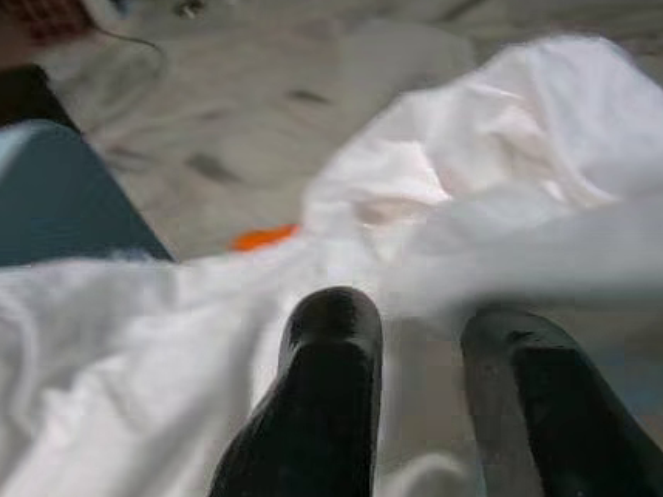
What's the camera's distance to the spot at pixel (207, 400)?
16.7 centimetres
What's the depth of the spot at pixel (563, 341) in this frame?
7.7 centimetres
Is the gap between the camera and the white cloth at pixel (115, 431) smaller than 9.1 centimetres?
No
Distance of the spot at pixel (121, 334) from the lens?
18.6 centimetres
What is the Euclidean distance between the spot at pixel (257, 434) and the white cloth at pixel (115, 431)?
11.6 centimetres
